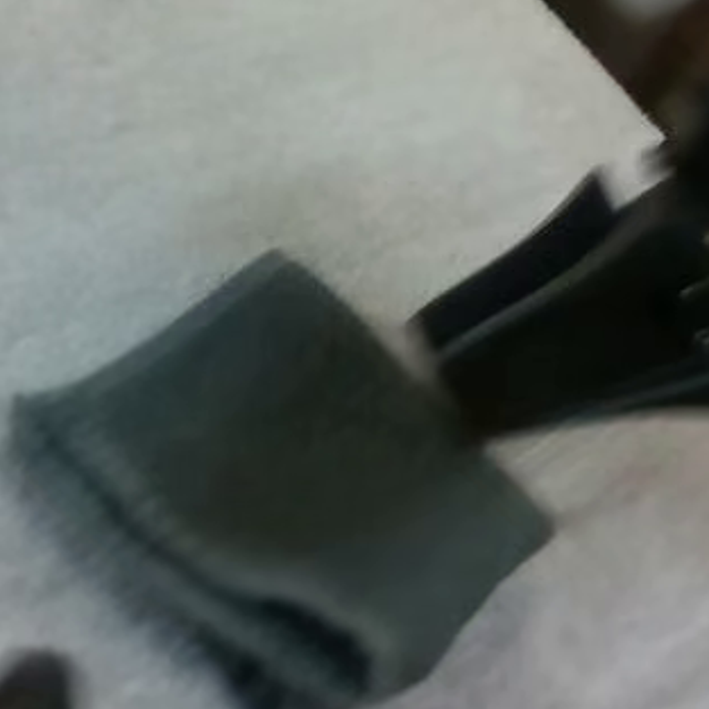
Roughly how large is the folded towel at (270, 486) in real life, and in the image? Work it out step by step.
Physical size ≈ 13.9 cm
Edge pixels: (137, 347), (438, 661)
Apparent size = √((438 - 137)² + (661 - 347)²) = 435 px
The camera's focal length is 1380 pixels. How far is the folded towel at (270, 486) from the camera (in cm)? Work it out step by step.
Distance = focal length · physical size / apparent size = 1380 · 13.9 / 435 = 44.1 cm
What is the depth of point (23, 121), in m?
0.498
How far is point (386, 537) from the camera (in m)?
0.450
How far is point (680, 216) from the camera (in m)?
0.329
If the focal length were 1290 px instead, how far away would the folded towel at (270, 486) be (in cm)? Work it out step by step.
Distance = focal length · physical size / apparent size = 1290 · 13.9 / 435 = 41.2 cm
